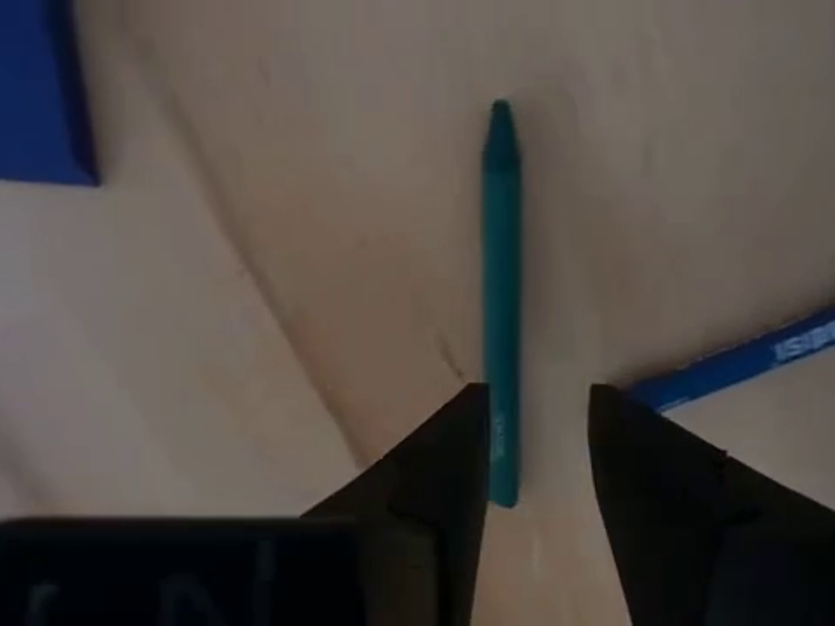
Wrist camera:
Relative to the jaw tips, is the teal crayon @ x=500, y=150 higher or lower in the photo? higher
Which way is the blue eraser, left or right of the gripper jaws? left
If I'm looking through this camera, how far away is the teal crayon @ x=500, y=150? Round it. 11 centimeters
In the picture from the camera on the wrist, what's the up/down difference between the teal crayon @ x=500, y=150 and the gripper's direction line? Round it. 5 centimeters up
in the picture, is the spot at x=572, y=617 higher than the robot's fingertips no
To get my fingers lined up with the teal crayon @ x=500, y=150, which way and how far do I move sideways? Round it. 1 centimeter to the left
